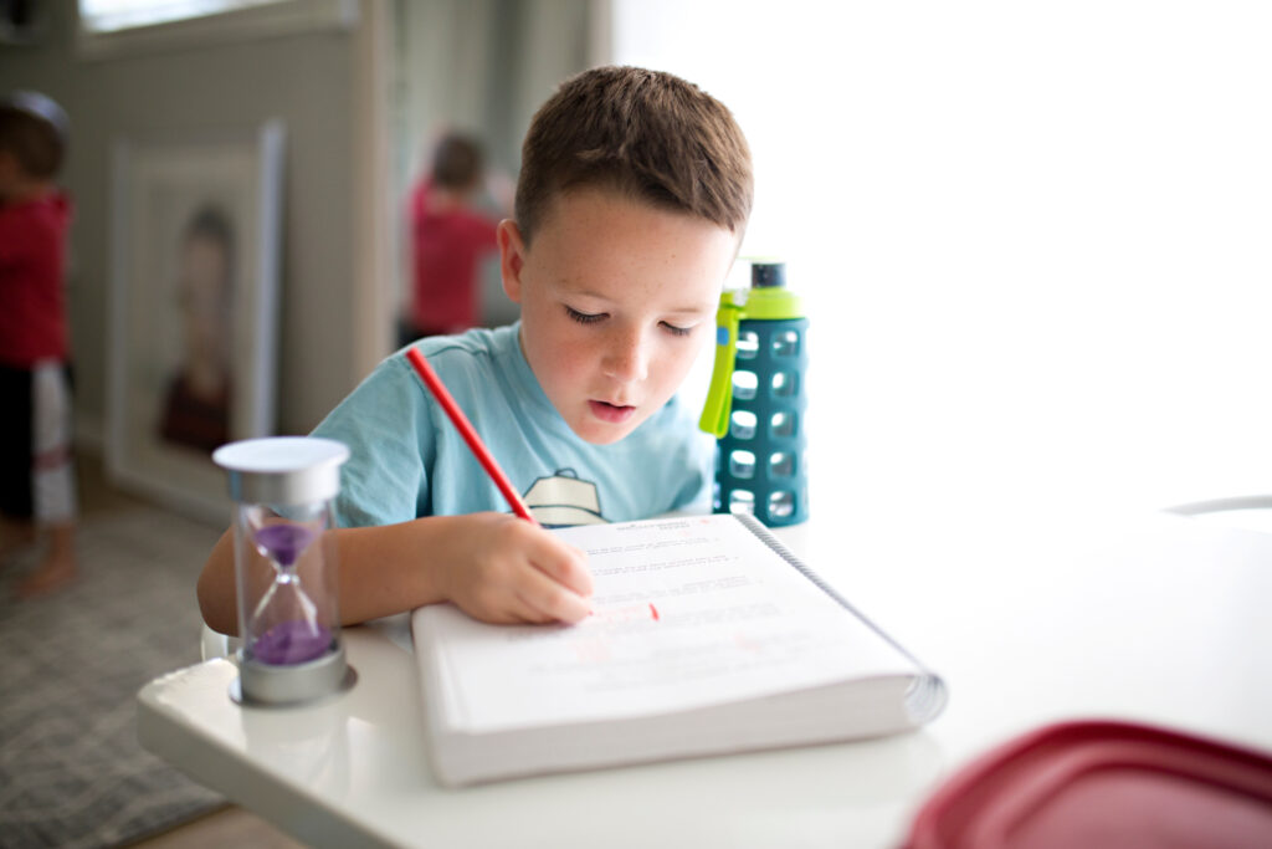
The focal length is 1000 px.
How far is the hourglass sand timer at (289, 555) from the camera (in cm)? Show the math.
Endpoints: (284, 435), (286, 706)
True size: about 14.9 cm
Size in pixels = sqrt((286 - 284)^2 + (706 - 435)^2) = 271 px
Depth = focal length * true size / size in pixels = 1000 * 14.9 / 271 = 55.0 cm
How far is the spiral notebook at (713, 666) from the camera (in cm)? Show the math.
Endpoints: (427, 736), (942, 679)
True size: about 26.9 cm
Size in pixels = sqrt((942 - 427)^2 + (736 - 679)^2) = 518 px
Depth = focal length * true size / size in pixels = 1000 * 26.9 / 518 = 51.9 cm
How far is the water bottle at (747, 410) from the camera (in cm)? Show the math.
Endpoints: (764, 261), (764, 523)
True size: about 23.0 cm
Size in pixels = 523 - 261 = 262 px
Depth = focal length * true size / size in pixels = 1000 * 23.0 / 262 = 87.8 cm
